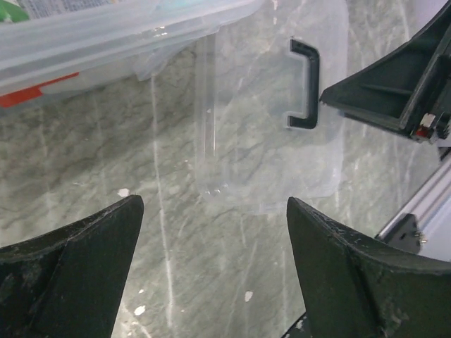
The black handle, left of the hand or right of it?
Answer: From what I can see, right.
